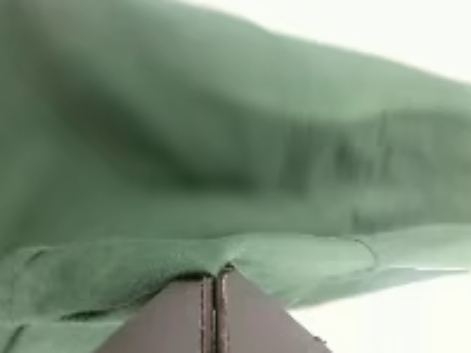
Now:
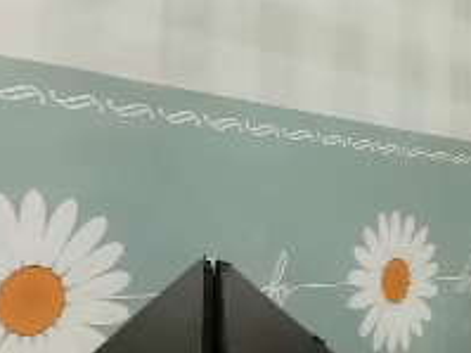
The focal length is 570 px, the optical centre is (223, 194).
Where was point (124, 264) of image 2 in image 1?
out of view
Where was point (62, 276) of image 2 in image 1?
out of view
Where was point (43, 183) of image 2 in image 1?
out of view
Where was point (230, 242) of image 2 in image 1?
out of view
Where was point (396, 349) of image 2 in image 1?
out of view
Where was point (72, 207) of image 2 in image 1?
out of view
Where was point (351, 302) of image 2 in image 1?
out of view
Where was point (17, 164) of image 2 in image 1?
out of view
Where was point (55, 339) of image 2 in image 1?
out of view
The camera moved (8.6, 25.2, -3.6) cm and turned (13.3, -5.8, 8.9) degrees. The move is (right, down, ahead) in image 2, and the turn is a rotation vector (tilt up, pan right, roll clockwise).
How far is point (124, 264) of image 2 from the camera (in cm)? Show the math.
In image 1: out of view, so can't triangulate
Estimated depth ~ 34.2 cm
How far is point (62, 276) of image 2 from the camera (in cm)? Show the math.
In image 1: out of view, so can't triangulate
Estimated depth ~ 32.1 cm
